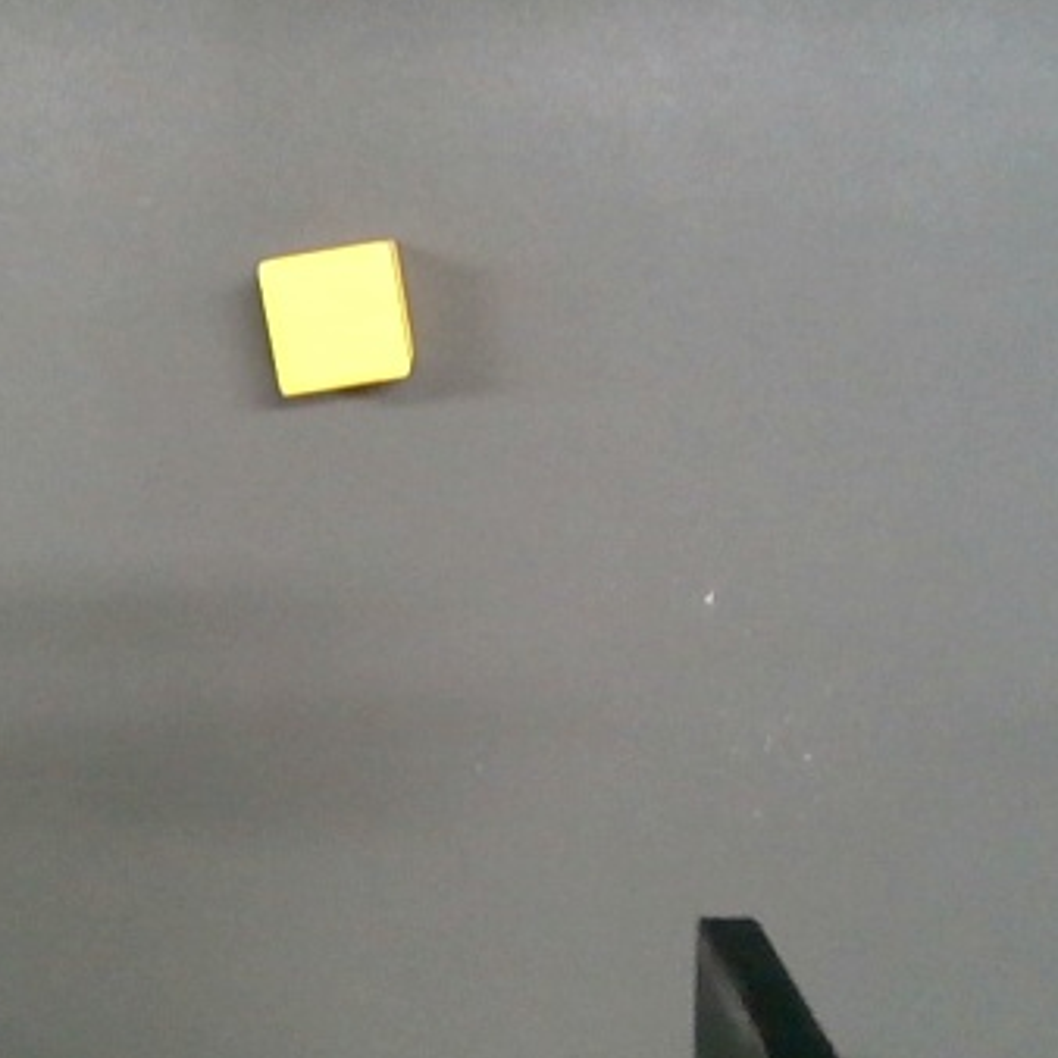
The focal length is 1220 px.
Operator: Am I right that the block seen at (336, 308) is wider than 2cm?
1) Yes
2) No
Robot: 1
